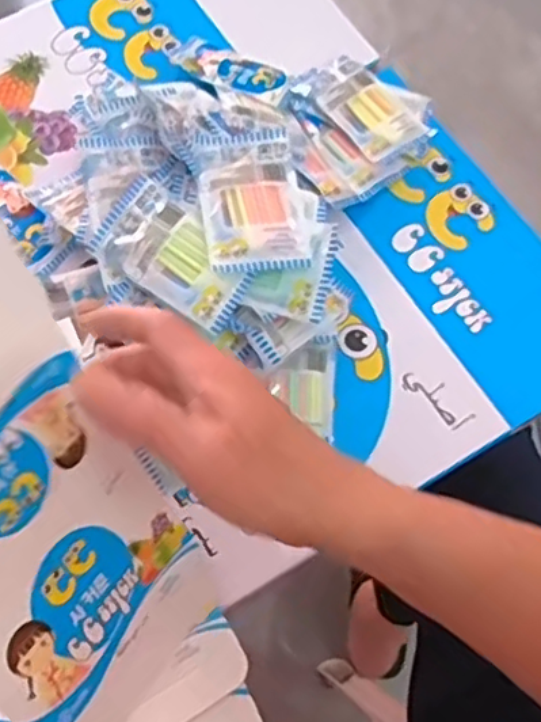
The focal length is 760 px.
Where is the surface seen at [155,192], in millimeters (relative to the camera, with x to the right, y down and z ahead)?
(-77, -111, 495)

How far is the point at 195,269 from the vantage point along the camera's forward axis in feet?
1.567

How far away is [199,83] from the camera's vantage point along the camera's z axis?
1.929ft

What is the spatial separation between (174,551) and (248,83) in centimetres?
36.4

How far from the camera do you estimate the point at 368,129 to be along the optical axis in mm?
599

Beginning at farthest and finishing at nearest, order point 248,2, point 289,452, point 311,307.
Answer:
point 248,2 → point 311,307 → point 289,452

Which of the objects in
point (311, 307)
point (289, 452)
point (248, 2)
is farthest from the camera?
point (248, 2)

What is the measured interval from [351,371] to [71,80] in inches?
12.84

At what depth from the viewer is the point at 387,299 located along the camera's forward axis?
567 mm

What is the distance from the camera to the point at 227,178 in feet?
1.632

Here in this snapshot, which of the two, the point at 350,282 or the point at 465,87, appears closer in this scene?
the point at 350,282

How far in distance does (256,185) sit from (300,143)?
0.281 ft

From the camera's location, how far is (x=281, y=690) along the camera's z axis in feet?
3.384

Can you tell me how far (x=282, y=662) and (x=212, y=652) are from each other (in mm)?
649

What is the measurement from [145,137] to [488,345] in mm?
282

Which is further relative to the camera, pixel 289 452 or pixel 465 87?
pixel 465 87

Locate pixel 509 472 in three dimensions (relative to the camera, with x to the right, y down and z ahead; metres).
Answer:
(0.206, 0.099, 0.697)

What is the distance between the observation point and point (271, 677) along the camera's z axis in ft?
3.387

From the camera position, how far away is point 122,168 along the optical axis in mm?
495

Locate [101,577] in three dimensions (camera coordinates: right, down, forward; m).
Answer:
(-0.090, 0.115, 0.392)

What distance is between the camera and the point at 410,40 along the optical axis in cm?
148.0

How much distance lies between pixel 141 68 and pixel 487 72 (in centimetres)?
100.6

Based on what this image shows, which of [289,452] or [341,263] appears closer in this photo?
[289,452]
